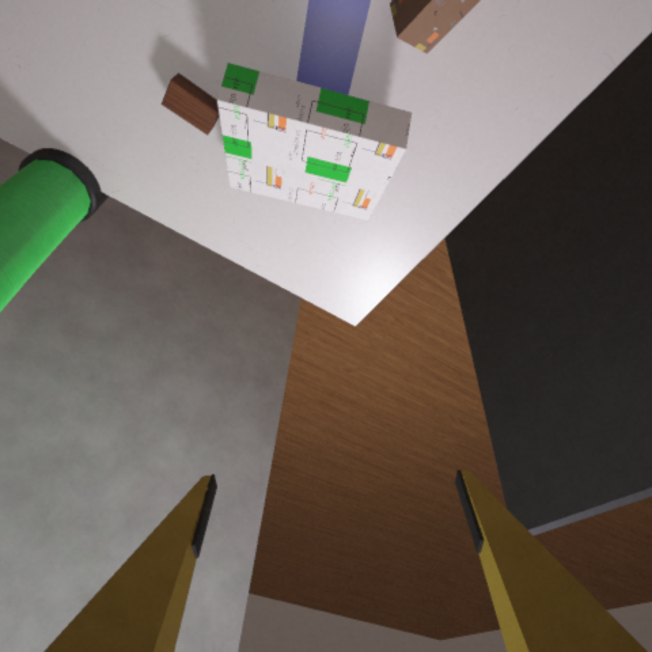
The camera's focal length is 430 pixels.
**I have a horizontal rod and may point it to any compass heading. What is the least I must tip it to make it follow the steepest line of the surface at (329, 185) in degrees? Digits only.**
33

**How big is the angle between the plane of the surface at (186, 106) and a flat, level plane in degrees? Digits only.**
0

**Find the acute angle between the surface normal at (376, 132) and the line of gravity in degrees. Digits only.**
57

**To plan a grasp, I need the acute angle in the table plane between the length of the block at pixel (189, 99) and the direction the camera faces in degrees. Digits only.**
59

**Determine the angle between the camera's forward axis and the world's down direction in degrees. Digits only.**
44

